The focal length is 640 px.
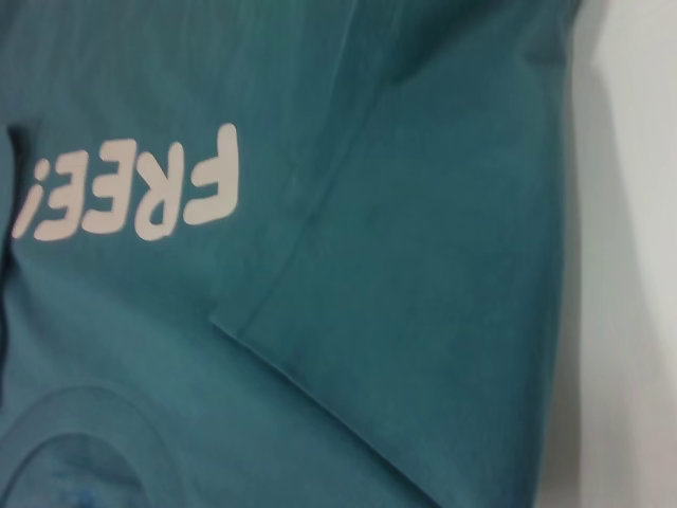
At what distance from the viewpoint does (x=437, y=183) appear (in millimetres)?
248

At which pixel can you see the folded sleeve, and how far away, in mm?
(423, 297), 241 mm

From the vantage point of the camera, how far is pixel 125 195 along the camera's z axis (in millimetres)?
354

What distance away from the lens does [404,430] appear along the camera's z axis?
0.234m

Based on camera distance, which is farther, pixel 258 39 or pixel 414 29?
pixel 258 39

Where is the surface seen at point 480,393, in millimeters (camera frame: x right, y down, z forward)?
(47, 47, 221)

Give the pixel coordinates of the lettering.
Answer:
(125, 197)

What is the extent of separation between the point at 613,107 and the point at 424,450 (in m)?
0.135

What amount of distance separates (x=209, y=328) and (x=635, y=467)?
184 mm

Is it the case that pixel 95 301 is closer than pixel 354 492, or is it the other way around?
pixel 354 492

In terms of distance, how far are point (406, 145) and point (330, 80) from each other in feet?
0.181

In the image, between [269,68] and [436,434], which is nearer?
[436,434]

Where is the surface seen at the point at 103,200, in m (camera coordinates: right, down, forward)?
(-0.136, -0.032, 0.363)

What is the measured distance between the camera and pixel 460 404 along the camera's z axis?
8.83 inches

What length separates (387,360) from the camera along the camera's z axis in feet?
0.800

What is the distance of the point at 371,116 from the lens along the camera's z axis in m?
0.272

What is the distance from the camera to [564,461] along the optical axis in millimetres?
207

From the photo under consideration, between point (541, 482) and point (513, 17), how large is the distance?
16.6 cm

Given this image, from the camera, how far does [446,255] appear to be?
0.787ft
